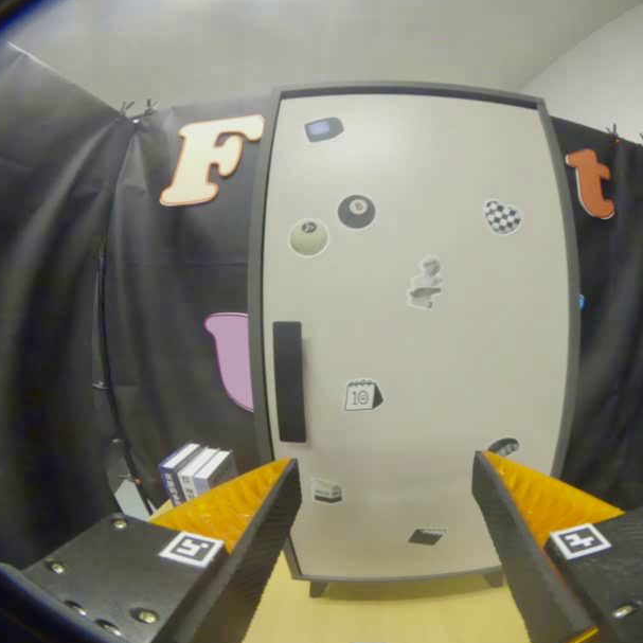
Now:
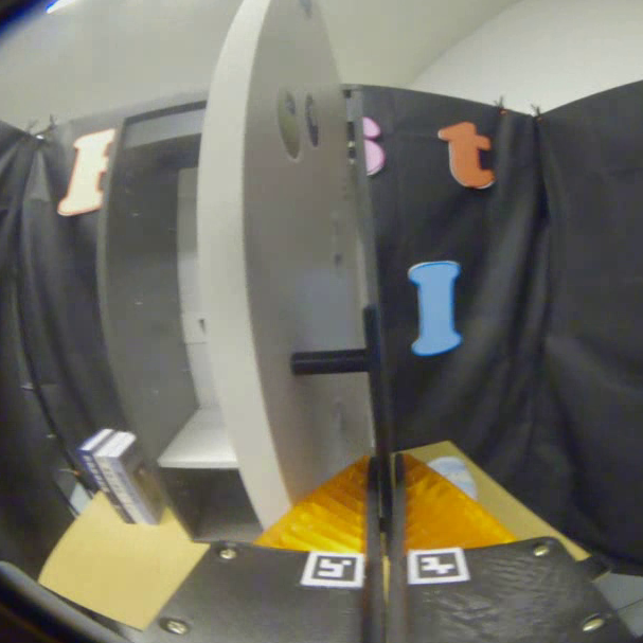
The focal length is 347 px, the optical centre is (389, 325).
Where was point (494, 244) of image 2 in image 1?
[614, 277]
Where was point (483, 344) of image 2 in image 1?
[599, 378]
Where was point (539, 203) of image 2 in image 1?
out of view
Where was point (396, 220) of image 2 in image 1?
hidden
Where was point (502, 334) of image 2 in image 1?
[616, 368]
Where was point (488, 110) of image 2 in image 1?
[604, 138]
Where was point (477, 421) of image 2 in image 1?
[580, 454]
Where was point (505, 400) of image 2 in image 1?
[608, 436]
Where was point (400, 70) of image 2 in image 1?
hidden
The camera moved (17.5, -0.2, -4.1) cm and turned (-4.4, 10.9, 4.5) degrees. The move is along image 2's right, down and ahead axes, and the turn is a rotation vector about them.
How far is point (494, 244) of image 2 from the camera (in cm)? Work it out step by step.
Match in image 1: (614, 277)
Lens distortion: too large to triangulate
Depth by eye: about 109.2 cm
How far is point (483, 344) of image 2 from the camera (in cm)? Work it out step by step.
Match in image 1: (599, 378)
Lens distortion: too large to triangulate
Depth by eye: about 113.0 cm
